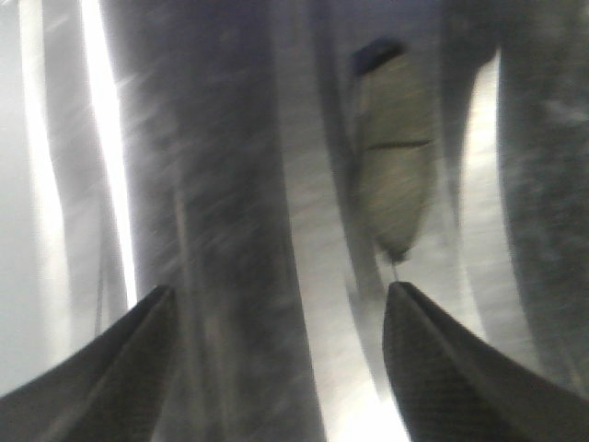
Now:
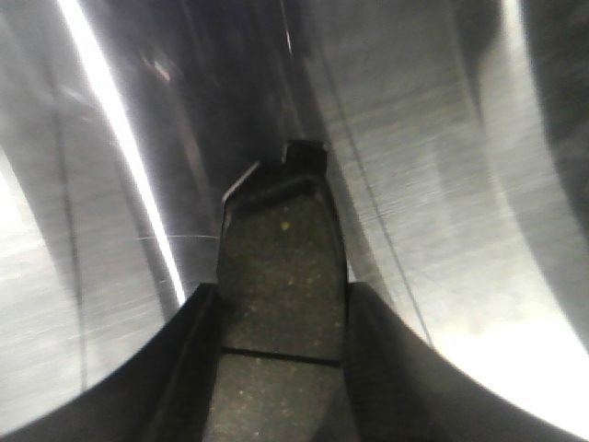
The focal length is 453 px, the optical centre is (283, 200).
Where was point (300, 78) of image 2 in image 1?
[446, 54]
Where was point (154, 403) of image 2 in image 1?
on the gripper
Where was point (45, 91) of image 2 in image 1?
[287, 24]
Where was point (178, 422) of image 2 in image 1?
on the gripper
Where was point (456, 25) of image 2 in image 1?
[547, 44]
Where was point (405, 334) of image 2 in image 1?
on the gripper
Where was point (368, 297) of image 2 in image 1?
on the gripper
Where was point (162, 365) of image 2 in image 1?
on the gripper
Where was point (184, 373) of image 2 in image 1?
on the gripper
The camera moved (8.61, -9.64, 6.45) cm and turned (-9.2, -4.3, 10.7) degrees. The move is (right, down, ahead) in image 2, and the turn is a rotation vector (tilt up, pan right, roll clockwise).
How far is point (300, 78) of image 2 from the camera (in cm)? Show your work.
Same point in image 1: (446, 54)
Lens distortion: small
With the camera's turn undone = (446, 54) rotated by (9.2, 4.3, -10.7) degrees = (459, -72)
Parallax in x = 459 − 300 = 159 px
Pixels from centre = 459 − 283 = 176 px
Depth = (focal length × move right − pixels from centre × move ahead) / parallax = (453 × 8.61 − 176 × 6.45) / 159 = (3900.33 − 1135.2) / 159 = 2765.13 / 159 = 17.4 cm
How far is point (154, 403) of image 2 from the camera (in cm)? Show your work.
Same point in image 1: it moves with the camera, so can't triangulate
Depth ≈ 6.7 cm
